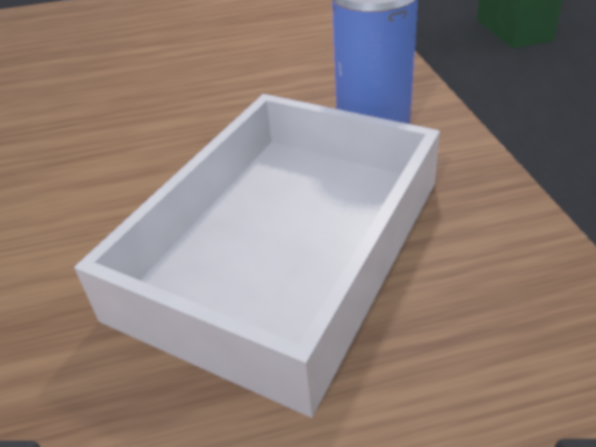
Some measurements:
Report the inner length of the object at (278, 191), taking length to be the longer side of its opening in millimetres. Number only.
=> 195
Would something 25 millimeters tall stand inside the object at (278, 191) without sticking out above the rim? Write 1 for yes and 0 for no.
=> 1
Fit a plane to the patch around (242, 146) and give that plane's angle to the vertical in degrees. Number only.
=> 0
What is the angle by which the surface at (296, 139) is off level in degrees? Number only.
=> 90
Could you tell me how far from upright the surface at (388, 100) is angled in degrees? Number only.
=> 0
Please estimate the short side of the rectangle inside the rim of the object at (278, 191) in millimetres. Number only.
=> 133
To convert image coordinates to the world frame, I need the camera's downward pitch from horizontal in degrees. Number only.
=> 42
